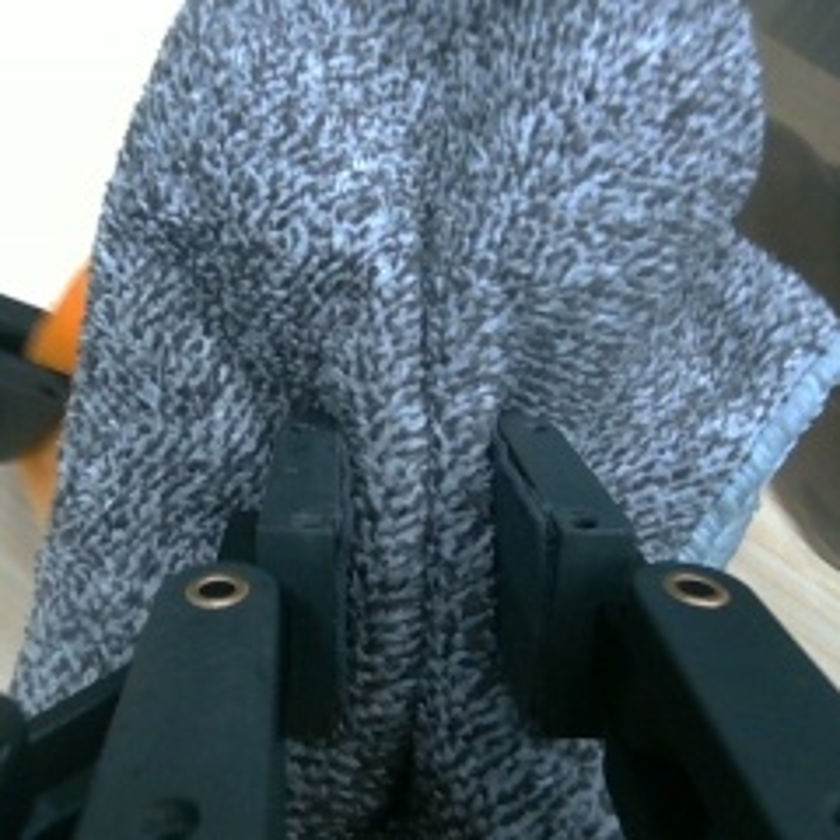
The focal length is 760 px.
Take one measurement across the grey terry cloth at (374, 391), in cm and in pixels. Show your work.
Real span ~ 8.6 cm
Opposite edges: (86, 338), (774, 466)
Span in pixels = sqrt((774 - 86)**2 + (466 - 338)**2) = 700 px
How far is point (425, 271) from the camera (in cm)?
8.3
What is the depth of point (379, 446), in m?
0.080
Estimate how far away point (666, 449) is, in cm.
9.4
